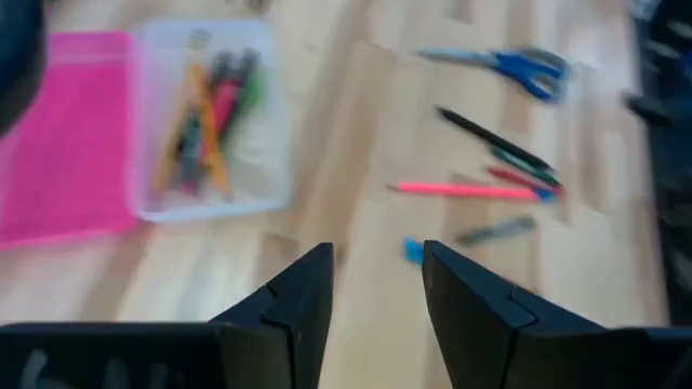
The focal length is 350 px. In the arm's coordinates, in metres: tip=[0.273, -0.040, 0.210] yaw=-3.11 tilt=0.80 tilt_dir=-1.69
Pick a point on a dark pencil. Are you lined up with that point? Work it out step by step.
Dark pencil: pixel (450, 115)
Going straight down, the gripper lands at: (323, 324)
Offset right in the image ≈ 0.138 m
Offset up in the image ≈ 0.226 m
Image right, in the arm's axes = (cos(yaw), sin(yaw)) = (cos(-3.11), sin(-3.11)) = (-1.000, -0.032)
Image up, in the arm's axes = (-sin(yaw), cos(yaw)) = (0.032, -1.000)
Move = offset right × image right + offset up × image up = 0.138 × (-1.000, -0.032) + 0.226 × (0.032, -1.000) = (-0.131, -0.230) m
Target = tip + move = (0.273, -0.040) + (-0.131, -0.230) = (0.142, -0.270) m
Distance to move = √((-0.131)² + (-0.230)²) = 0.265 m
Lined up (within 0.02 m)? 0.265 ≥ 0.02, so no
